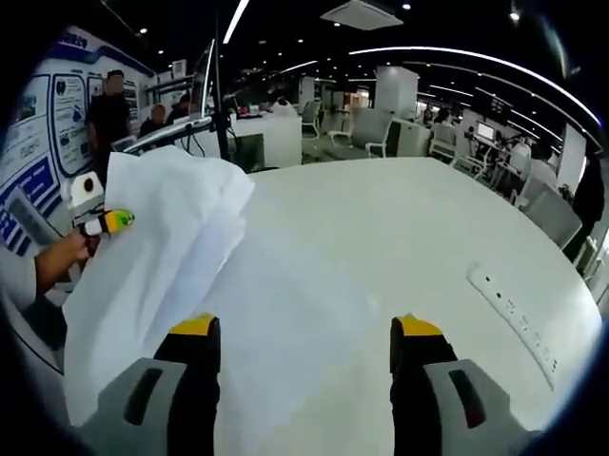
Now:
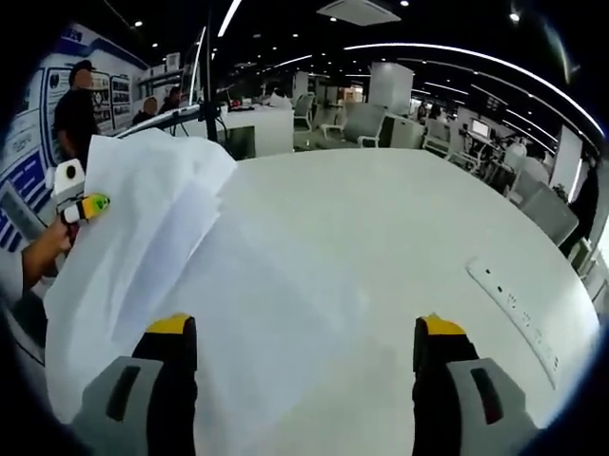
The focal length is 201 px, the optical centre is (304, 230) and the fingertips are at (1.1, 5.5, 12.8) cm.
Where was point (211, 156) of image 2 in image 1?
[231, 177]
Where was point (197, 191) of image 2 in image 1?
[224, 212]
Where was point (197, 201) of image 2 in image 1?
[223, 222]
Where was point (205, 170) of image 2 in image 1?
[226, 192]
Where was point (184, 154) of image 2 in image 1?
[204, 175]
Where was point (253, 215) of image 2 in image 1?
[273, 229]
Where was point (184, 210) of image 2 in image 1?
[211, 231]
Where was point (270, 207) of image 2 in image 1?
[288, 221]
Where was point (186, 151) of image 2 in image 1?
[207, 172]
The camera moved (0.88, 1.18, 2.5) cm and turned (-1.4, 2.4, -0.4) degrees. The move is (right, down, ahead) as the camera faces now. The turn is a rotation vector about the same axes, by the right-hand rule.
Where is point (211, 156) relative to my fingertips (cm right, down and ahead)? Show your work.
Match in image 1: (231, 177)
Lens distortion: too large to triangulate
Estimated depth ≈ 18.7 cm
Right of the camera ≈ -9.9 cm
Down from the camera ≈ -8.0 cm
Offset = (right, down, depth) - fingertips = (-9.9, -8.0, 18.7) - (1.1, 5.5, 12.8) = (-11.0, -13.5, 5.9) cm
Between the fingers? no
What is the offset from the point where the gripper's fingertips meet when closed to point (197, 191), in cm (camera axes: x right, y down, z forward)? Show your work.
Match in image 1: (224, 212)
Lens distortion: too large to triangulate
Estimated depth ≈ 16.4 cm
Right of the camera ≈ -9.9 cm
Down from the camera ≈ -3.6 cm
Offset = (right, down, depth) - fingertips = (-9.9, -3.6, 16.4) - (1.1, 5.5, 12.8) = (-11.0, -9.1, 3.6) cm
Between the fingers? no
